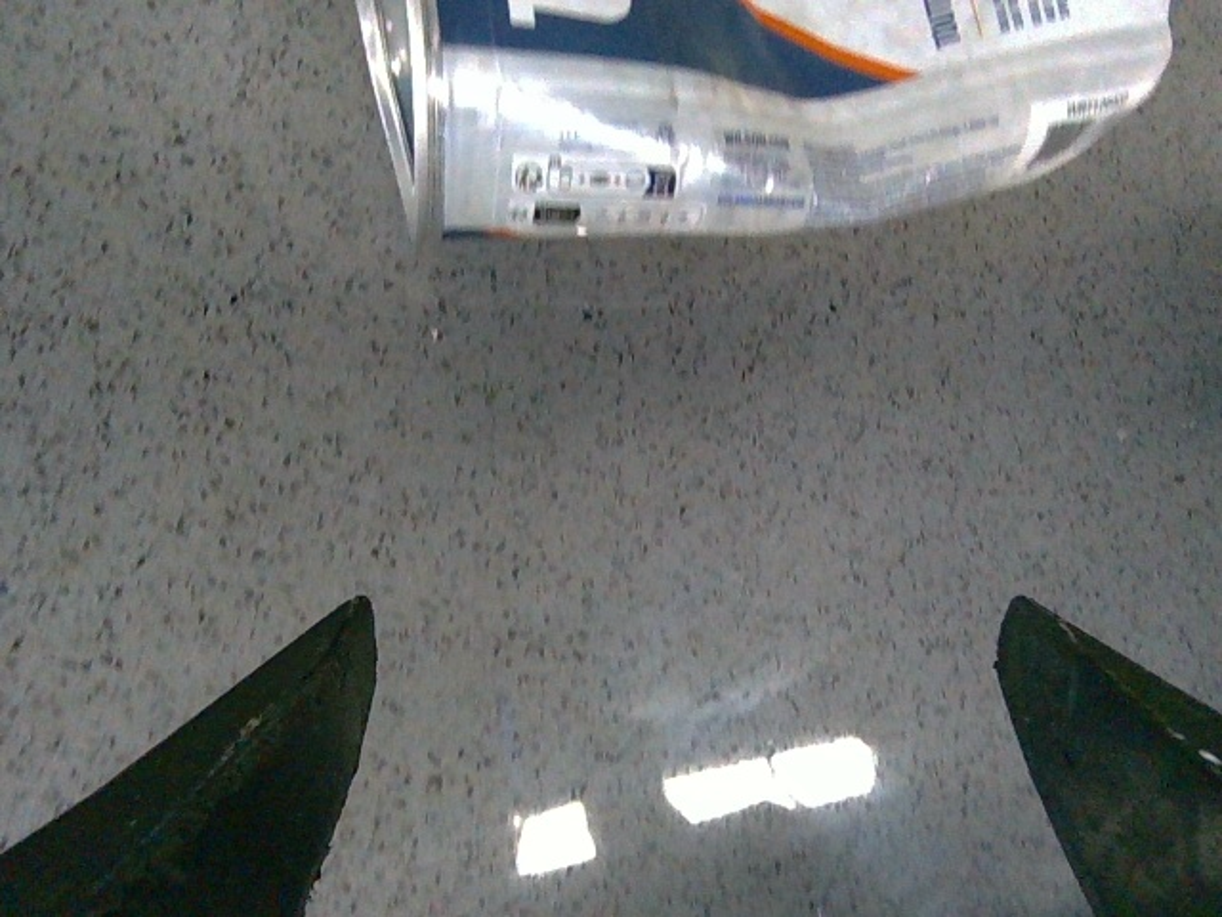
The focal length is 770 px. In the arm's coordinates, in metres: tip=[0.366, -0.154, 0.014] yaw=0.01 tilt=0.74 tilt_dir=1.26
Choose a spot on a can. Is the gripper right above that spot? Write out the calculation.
Can: pixel (545, 119)
Going straight down, the gripper lands at: (523, 612)
Gap right in the picture ≈ -0.013 m (measured in the arm's xy plane; from this camera angle, the point appears right of the landing spot)
Gap up in the picture ≈ 0.098 m
Picture right, in the arm's axes = (cos(yaw), sin(yaw)) = (cos(0.01), sin(0.01)) = (1.000, 0.010)
Picture up, in the arm's axes = (-sin(yaw), cos(yaw)) = (-0.010, 1.000)
Move = gap right * picture right + gap up * picture up = -0.013 * (1.000, 0.010) + 0.098 * (-0.010, 1.000) = (-0.014, 0.098) m
Target = tip + move = (0.366, -0.154) + (-0.014, 0.098) = (0.352, -0.056) m
Length of the move = sqrt((-0.014)^2 + 0.098^2) = 0.099 m
Lined up (within 0.02 m)? 0.099 >= 0.02, so no
